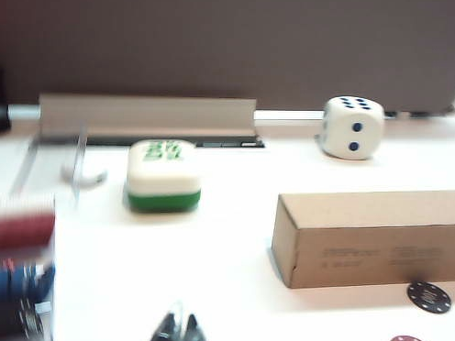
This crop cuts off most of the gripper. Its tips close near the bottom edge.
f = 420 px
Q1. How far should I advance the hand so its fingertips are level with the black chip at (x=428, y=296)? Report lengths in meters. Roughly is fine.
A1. 0.22 m.

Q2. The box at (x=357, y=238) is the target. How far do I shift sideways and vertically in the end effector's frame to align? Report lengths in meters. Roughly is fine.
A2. 0.13 m right, then 0.16 m down.

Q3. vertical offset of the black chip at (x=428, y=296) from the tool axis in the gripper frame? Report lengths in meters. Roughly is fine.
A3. 0.22 m down.

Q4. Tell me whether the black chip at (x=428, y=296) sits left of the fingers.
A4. No.

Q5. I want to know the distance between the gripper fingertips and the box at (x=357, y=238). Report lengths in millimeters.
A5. 313 mm.

